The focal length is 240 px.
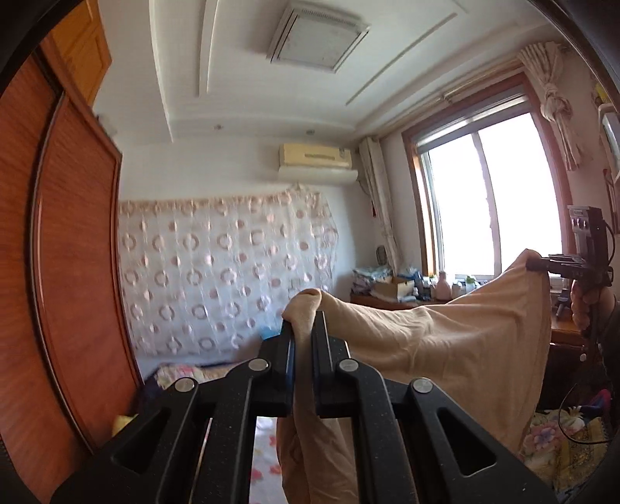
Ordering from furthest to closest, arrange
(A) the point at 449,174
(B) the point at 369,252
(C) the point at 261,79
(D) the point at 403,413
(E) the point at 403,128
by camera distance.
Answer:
(B) the point at 369,252 → (E) the point at 403,128 → (A) the point at 449,174 → (C) the point at 261,79 → (D) the point at 403,413

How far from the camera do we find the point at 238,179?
216.1 centimetres

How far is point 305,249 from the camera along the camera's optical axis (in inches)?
93.34

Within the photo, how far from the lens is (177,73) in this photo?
1.059 meters

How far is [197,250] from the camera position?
199.0 cm

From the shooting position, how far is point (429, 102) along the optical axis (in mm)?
1556

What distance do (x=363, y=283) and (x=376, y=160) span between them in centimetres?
130.3

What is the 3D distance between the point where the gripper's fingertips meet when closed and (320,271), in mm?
2292

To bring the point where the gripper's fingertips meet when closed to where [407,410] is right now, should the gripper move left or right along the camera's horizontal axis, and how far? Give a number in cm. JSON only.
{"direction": "right", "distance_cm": 3.3}

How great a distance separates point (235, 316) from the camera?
2110 mm

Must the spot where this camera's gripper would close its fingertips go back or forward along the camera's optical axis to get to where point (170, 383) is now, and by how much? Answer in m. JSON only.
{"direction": "forward", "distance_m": 0.943}

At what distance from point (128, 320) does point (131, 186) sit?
4.130ft

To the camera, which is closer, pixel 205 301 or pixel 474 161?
pixel 474 161

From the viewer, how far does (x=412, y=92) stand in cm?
148.8

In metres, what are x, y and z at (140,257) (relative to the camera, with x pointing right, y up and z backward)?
(-1.460, 0.024, -1.783)

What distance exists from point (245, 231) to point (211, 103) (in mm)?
1205

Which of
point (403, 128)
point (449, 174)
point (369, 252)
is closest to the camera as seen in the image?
point (449, 174)

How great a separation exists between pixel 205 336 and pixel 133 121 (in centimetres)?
203.5

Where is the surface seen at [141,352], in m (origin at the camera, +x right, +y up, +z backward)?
(-1.528, -0.865, -1.749)

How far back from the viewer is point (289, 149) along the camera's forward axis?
2183 millimetres

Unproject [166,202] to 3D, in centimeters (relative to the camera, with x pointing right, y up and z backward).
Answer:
(-125.7, 52.2, -187.9)

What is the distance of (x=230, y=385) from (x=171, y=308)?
7.228ft

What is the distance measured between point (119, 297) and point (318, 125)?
2.265 metres

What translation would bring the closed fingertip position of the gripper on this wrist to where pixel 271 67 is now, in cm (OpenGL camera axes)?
(-22.7, 136.9, -111.4)

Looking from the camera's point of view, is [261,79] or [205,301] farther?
[205,301]

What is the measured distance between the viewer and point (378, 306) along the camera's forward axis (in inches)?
83.58
